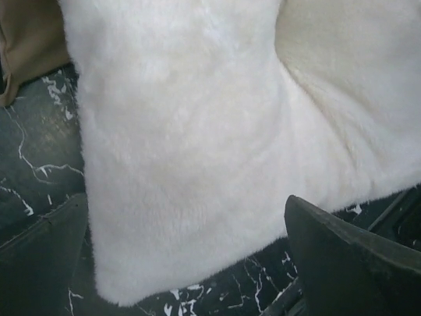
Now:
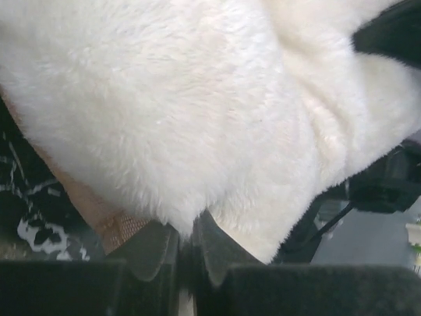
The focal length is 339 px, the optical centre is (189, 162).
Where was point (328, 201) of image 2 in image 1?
out of view
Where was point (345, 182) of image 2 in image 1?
out of view
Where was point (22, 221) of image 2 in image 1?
hidden
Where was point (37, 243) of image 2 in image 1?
hidden
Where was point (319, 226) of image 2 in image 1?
out of view
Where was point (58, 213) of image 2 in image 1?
hidden
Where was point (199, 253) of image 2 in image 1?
on the gripper
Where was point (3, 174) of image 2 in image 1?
hidden
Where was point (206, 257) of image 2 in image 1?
on the gripper
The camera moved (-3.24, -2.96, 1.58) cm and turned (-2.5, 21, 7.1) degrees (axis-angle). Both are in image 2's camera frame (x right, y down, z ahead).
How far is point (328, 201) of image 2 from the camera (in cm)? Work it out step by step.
Same point in image 1: out of view, so can't triangulate
Depth by eye ≈ 53.7 cm
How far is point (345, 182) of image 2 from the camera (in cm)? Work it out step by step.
Same point in image 1: out of view, so can't triangulate
Depth by eye ≈ 46.6 cm
